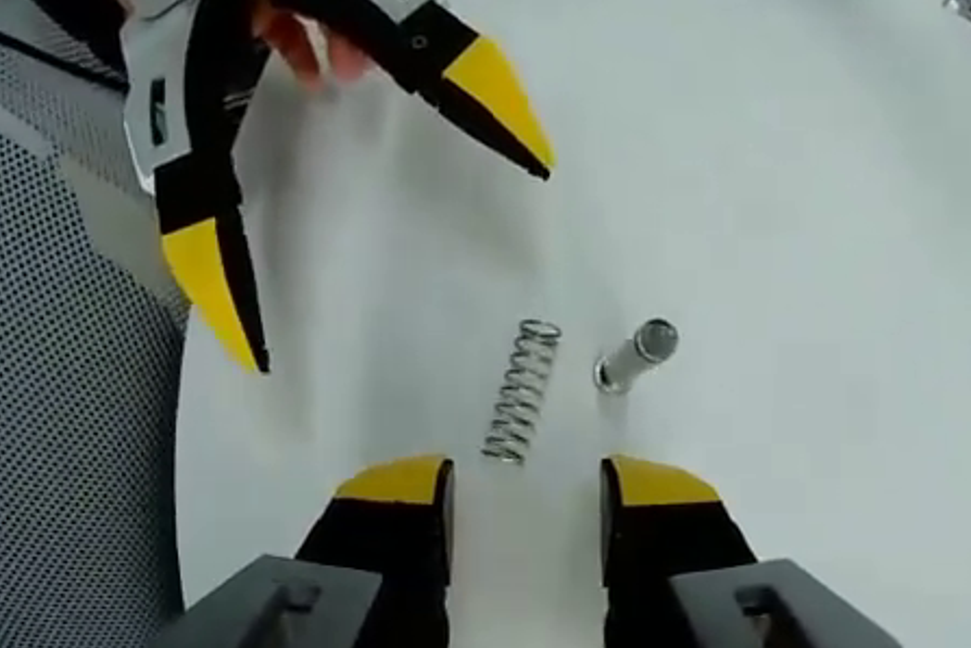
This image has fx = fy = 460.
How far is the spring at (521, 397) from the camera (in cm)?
17.4
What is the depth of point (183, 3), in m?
0.11
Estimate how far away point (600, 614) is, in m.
0.13
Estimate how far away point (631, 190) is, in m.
0.20
